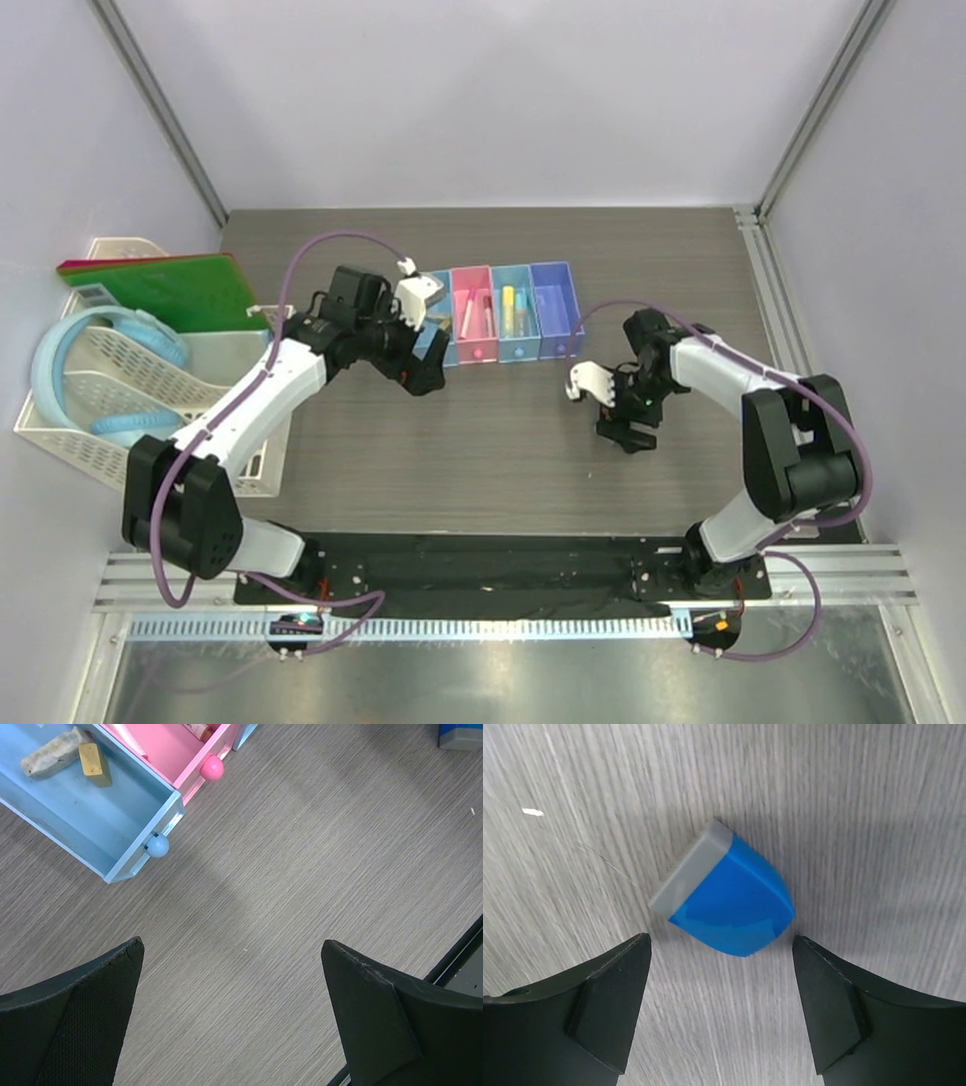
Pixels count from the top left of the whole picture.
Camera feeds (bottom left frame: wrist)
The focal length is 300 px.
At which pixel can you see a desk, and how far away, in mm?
[302,837], 285 mm

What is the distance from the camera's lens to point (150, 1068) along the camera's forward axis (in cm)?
28.3

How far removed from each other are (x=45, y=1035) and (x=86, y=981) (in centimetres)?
2.2

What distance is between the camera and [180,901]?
0.271 metres

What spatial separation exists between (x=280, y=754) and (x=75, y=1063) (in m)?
0.277

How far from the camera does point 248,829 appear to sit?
0.275 m

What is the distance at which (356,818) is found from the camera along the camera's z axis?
11.53 inches

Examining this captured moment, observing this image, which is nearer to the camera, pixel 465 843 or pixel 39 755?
pixel 39 755

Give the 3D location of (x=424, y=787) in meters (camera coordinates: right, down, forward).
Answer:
(0.188, -0.123, 0.302)

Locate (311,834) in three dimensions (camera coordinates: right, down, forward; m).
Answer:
(0.068, -0.070, 0.286)

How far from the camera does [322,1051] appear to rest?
0.315 meters

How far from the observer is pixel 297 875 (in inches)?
11.35

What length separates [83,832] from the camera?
0.245 metres

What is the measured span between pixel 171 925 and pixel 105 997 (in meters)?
0.167

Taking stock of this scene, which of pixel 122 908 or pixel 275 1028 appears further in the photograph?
pixel 275 1028

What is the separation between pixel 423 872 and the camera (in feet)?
1.027

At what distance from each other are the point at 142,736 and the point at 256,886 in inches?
6.34

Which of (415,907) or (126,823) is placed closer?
(126,823)

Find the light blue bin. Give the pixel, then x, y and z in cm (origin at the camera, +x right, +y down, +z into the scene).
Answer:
(113, 823), at (-10.9, -7.1, 24.9)
